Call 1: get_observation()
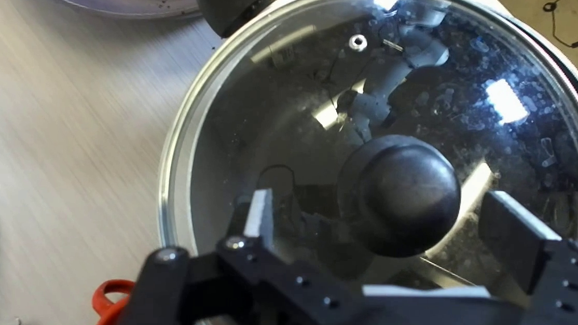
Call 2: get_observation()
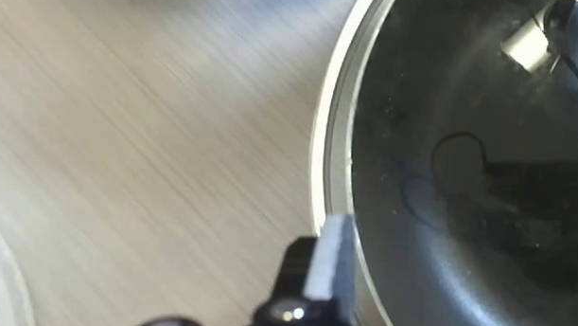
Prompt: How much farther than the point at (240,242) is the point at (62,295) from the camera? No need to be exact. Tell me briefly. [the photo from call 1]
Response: 22 centimeters, approximately.

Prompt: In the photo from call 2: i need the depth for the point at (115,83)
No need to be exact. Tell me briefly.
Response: 40 centimeters or so.

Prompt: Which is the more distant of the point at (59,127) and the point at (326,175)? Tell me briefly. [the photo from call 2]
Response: It's the point at (59,127).

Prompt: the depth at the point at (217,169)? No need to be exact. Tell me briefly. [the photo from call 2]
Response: Looks like 38 centimeters.

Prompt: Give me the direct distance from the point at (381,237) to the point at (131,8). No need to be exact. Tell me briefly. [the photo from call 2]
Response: I get 22 centimeters.

